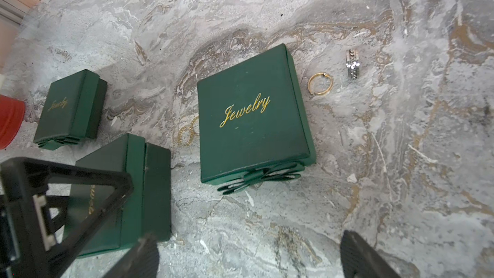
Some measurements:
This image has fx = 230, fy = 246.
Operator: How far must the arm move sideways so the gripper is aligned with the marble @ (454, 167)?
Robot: Right: 12.4 cm.
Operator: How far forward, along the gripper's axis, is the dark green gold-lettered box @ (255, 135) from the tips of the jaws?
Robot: 8.2 cm.
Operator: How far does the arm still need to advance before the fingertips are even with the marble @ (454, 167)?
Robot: 5.2 cm.
